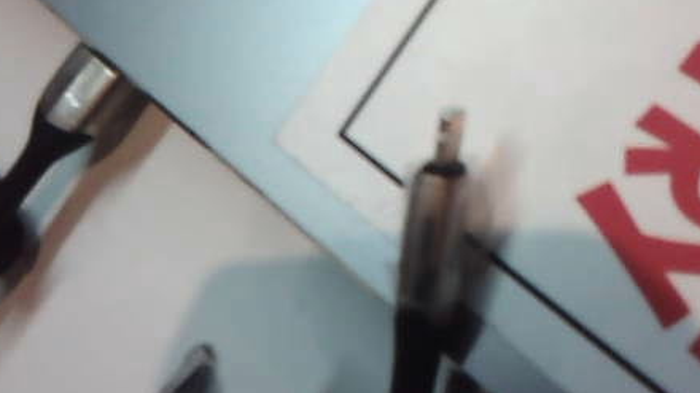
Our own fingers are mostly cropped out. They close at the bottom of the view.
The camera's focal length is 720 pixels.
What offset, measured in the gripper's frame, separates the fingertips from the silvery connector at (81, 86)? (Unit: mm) 50 mm left / 15 mm up / 54 mm forward
